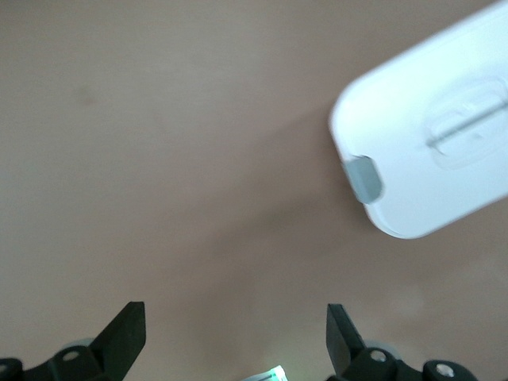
The straight-line distance between the gripper tips and the lid @ 418,126 is 36.0 centimetres.
